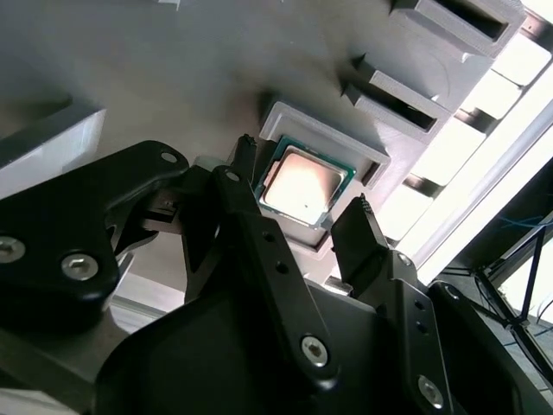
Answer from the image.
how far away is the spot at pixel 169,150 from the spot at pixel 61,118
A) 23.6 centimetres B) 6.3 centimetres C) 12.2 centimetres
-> B
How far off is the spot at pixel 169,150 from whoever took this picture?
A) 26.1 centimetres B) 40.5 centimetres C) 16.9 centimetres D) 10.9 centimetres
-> D
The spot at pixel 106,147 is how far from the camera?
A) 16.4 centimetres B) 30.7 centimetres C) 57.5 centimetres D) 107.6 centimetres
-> A
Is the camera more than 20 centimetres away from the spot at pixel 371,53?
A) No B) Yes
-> A
